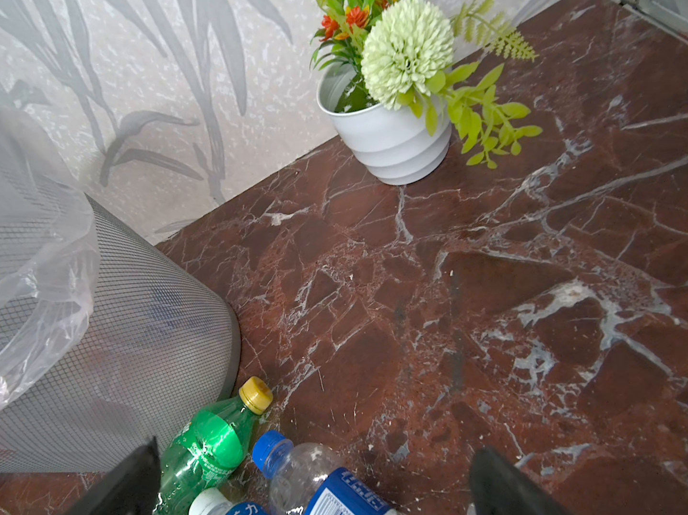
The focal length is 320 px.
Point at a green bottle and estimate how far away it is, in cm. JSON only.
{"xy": [208, 450], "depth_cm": 28.3}
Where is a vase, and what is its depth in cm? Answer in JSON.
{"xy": [387, 137], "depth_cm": 30.5}
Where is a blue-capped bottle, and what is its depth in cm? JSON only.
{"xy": [329, 514], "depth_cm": 20.6}
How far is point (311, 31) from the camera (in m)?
0.410
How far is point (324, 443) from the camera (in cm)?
28.8
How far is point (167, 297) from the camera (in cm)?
31.8
